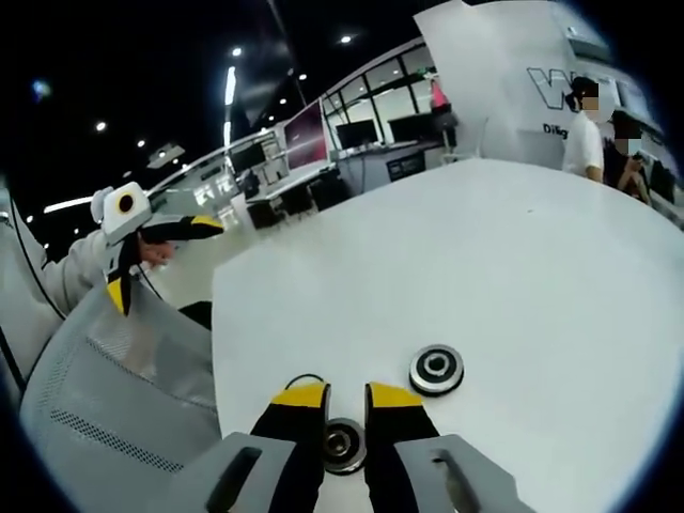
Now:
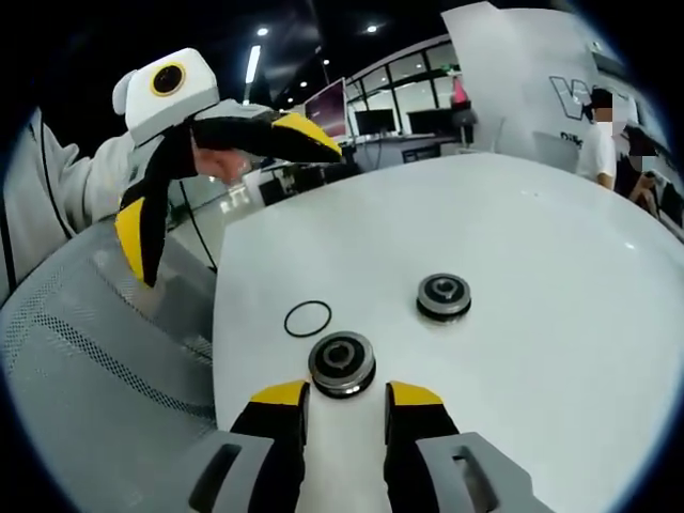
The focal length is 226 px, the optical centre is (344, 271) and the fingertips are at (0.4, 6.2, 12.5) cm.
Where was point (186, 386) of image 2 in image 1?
[194, 446]
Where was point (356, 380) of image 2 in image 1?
[354, 464]
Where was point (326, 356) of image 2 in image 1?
[326, 444]
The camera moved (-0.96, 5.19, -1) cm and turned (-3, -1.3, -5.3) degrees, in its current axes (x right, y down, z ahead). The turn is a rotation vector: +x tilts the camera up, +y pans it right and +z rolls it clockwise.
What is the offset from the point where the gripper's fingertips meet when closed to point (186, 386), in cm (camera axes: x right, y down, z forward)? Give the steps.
In image 1: (194, 446)
Lens distortion: too large to triangulate
Depth ≈ 16.3 cm
Right of the camera ≈ -15.9 cm
Down from the camera ≈ 11.5 cm
From the fingertips = (right, down, depth) - fingertips = (-15.9, 11.5, 16.3) - (0.4, 6.2, 12.5) = (-16.3, 5.3, 3.8) cm
Would the fingertips close on that exact spot? no
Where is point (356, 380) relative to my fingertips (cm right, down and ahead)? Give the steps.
In image 1: (354, 464)
Lens distortion: too large to triangulate
Depth ≈ 11.8 cm
Right of the camera ≈ 0.6 cm
Down from the camera ≈ 6.2 cm
From the fingertips = (right, down, depth) - fingertips = (0.6, 6.2, 11.8) - (0.4, 6.2, 12.5) = (0.2, 0.0, -0.7) cm
Would the fingertips close on that exact spot? yes
